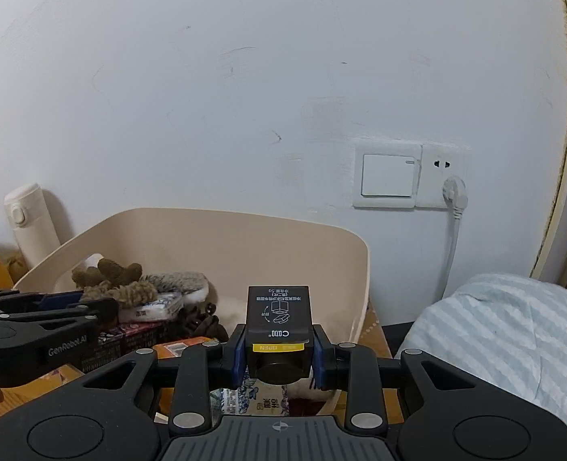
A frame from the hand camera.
Prompt: What's the camera's distance to the surface at (191, 110), in millimetres?
Response: 319 millimeters

Prompt: Distance from the surface at (46, 149) to the surface at (118, 32), in millimetres?
Response: 190 millimeters

Prompt: Give me the depth of the surface at (282, 132). Use millimetres.
Response: 336 millimeters

Prompt: Looking at this photo, what's the depth of the surface at (80, 119), in millimetres?
Response: 307 millimeters

